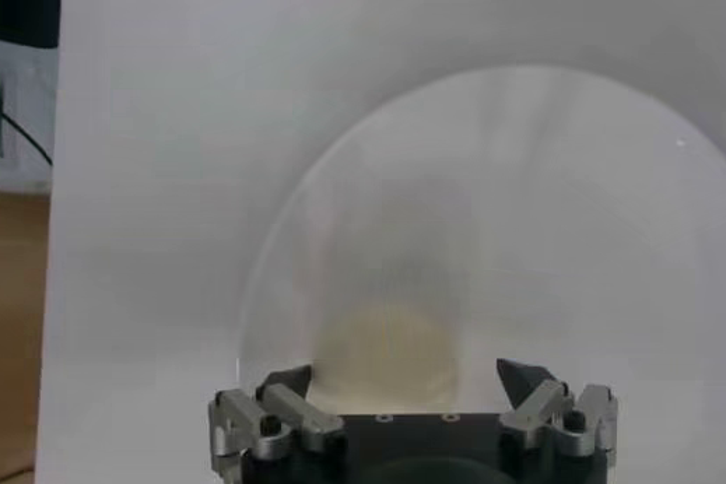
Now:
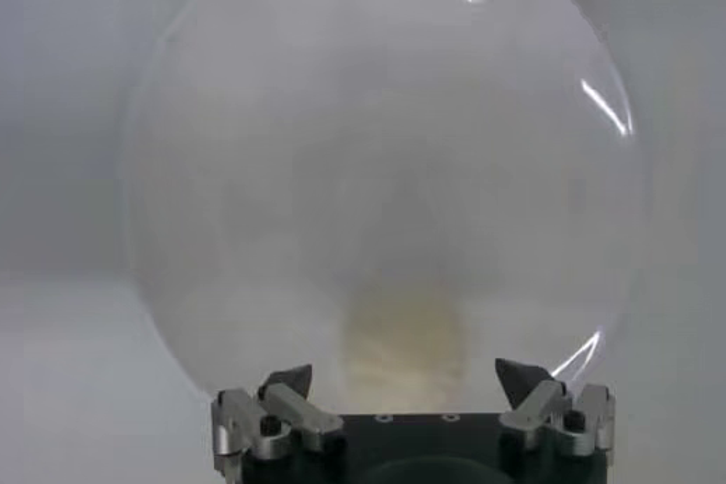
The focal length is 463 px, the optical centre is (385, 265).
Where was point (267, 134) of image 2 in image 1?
[381, 282]
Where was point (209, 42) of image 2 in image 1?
[334, 196]
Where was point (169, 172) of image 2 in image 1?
[283, 322]
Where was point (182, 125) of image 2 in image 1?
[299, 275]
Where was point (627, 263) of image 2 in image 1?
out of view
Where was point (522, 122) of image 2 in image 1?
[649, 271]
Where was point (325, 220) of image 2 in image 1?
[432, 369]
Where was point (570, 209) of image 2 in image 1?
[696, 365]
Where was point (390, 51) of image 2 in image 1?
[515, 197]
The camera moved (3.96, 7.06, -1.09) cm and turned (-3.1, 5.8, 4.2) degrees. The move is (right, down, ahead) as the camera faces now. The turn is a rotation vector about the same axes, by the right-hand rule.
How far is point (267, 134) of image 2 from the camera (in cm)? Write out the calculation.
Match in image 1: (381, 282)
Lens distortion: small
Without the rotation = (381, 282) rotated by (3.1, -5.8, -4.2) degrees = (334, 259)
Shift in y = 259 - 134 = 125 px
Pixels from centre = 259 - 265 = -6 px
Depth = (focal length * move down - pixels from centre * move ahead) / shift = (463 * 7.06 - (-6) * (-1.09)) / 125 = (3268.78 - 6.54) / 125 = 3262.24 / 125 = 26.1 cm
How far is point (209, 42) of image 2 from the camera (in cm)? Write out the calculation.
Match in image 1: (334, 196)
Lens distortion: small
Without the rotation = (334, 196) rotated by (3.1, -5.8, -4.2) degrees = (279, 175)
Shift in y = 175 - 42 = 133 px
Pixels from centre = 175 - 265 = -90 px
Depth = (focal length * move down - pixels from centre * move ahead) / shift = (463 * 7.06 - (-90) * (-1.09)) / 133 = (3268.78 - 98.1) / 133 = 3170.68 / 133 = 23.8 cm
